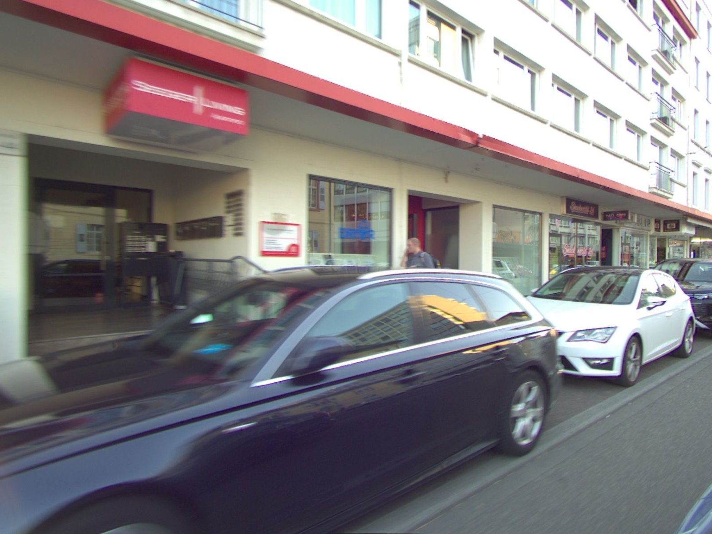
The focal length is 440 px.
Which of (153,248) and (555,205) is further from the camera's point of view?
(555,205)

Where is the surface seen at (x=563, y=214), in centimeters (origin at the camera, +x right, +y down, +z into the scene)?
(629, -153, 1310)

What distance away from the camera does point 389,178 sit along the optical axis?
836cm

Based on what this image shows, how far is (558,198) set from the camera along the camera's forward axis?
41.9 ft

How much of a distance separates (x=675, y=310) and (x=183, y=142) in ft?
23.5

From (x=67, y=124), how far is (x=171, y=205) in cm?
418

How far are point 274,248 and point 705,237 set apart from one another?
3055 centimetres

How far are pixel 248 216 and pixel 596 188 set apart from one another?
32.6 feet

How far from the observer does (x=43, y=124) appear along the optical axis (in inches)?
196

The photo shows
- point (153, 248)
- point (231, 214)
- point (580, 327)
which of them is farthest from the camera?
point (153, 248)

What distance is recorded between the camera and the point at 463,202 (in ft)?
35.5

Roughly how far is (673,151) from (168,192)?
21883 millimetres

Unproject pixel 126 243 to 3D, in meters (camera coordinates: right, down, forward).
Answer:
(-4.38, -0.44, 8.63)

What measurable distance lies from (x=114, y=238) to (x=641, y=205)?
1671cm

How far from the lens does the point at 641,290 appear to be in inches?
231

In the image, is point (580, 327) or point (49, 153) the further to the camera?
point (49, 153)

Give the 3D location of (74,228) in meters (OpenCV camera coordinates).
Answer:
(-8.50, -1.14, 13.69)

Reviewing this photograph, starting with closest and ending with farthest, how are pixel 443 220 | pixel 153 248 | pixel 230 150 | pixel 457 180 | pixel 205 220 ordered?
pixel 230 150 < pixel 205 220 < pixel 153 248 < pixel 457 180 < pixel 443 220

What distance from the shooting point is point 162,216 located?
9.24 meters

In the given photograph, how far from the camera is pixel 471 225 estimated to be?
35.0 feet

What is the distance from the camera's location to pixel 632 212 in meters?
14.2

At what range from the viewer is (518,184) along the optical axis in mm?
11354

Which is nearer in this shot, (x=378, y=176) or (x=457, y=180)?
(x=378, y=176)
